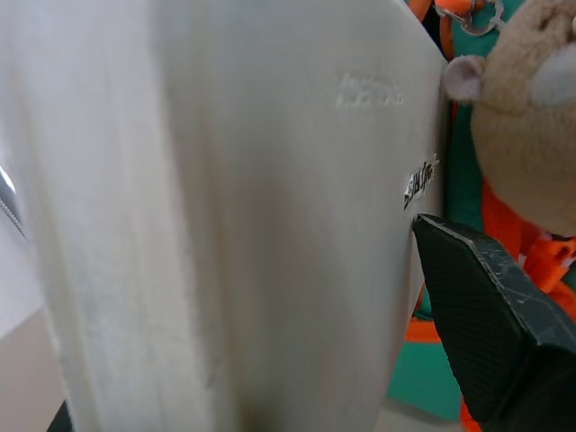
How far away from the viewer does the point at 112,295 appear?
4.5 cm

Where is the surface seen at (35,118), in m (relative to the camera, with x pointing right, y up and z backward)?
(-0.030, 0.012, -0.041)

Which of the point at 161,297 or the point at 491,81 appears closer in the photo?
the point at 161,297

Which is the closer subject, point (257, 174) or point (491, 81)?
point (257, 174)

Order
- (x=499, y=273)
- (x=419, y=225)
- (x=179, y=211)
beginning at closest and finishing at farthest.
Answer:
1. (x=179, y=211)
2. (x=499, y=273)
3. (x=419, y=225)

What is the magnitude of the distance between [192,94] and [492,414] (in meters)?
0.07

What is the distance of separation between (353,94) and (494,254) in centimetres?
4.2

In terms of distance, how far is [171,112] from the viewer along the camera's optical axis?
3.8cm

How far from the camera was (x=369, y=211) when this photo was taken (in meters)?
0.07

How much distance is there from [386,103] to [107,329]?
0.07 meters

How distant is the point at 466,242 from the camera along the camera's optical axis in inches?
2.91

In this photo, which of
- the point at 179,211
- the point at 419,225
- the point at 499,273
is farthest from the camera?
the point at 419,225

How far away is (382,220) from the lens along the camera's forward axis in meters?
0.08

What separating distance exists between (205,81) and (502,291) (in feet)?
0.19

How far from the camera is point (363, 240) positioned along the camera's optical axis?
0.07m

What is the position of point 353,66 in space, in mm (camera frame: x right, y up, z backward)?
(12, 27, -63)

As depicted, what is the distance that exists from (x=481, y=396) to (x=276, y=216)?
5.0cm

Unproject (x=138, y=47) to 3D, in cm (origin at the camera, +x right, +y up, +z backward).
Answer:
(-1.6, 1.8, -3.7)

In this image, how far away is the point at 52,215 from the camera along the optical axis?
0.04 meters

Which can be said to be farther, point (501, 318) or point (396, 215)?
point (396, 215)

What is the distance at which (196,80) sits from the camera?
1.55 inches

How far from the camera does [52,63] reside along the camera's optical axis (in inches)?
1.54
